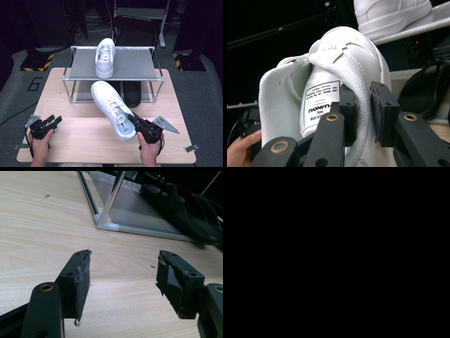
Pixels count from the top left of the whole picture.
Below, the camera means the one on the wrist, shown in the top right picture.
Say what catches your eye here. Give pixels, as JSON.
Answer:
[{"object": "white sneaker", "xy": [340, 80]}]

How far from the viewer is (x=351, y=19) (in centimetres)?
163.8

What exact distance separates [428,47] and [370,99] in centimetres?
191.1

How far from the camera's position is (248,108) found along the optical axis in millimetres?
393

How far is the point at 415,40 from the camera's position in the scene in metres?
2.00

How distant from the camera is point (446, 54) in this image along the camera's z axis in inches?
76.78

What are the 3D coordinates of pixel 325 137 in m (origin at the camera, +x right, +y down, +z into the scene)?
(-0.005, 0.021, 0.058)

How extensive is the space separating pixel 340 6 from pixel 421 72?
1.40m

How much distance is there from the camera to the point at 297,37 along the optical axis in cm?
133.4

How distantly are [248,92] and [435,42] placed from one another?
2.28m

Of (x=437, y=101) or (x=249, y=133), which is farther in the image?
(x=249, y=133)

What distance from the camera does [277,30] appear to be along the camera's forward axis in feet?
3.98

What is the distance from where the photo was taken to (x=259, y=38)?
3.714ft

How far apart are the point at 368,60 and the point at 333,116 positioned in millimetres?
95

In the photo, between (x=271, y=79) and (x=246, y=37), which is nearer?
(x=271, y=79)

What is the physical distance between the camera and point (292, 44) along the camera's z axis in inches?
51.53

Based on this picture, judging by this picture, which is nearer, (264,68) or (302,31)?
(264,68)

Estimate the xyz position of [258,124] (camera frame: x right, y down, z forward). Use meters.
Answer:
(-0.194, 0.101, 0.378)
